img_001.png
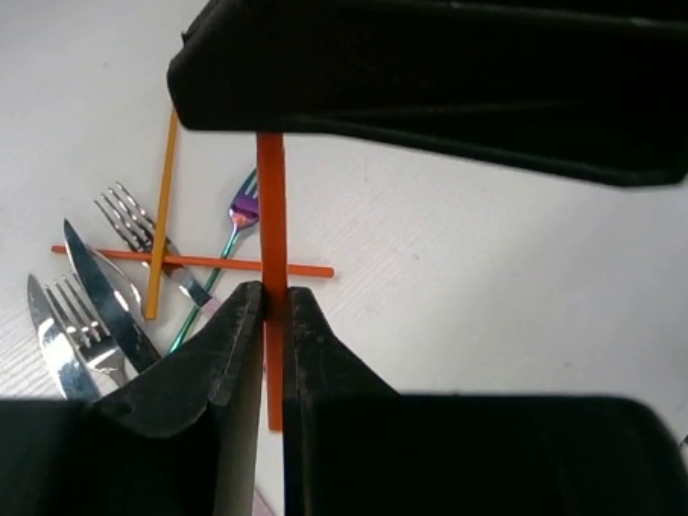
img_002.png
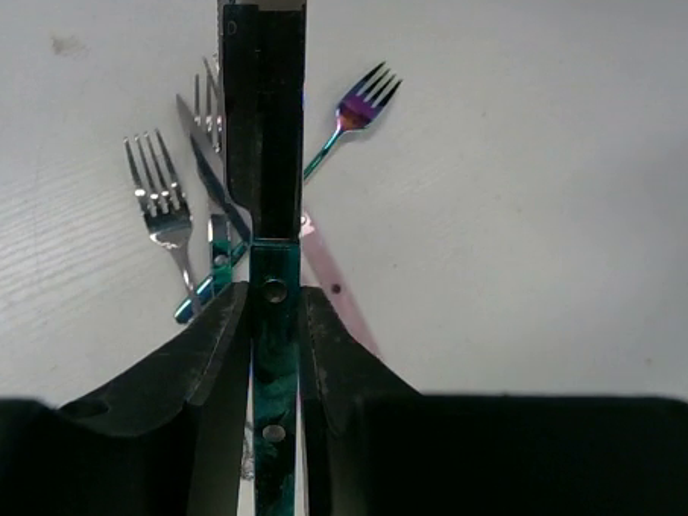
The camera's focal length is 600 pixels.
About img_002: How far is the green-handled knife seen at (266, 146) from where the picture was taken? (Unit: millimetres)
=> 122 mm
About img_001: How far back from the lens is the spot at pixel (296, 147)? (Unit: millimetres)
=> 439 mm
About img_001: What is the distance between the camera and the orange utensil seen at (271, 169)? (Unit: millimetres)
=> 119 mm
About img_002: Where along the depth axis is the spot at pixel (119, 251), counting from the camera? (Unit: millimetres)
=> 331 mm
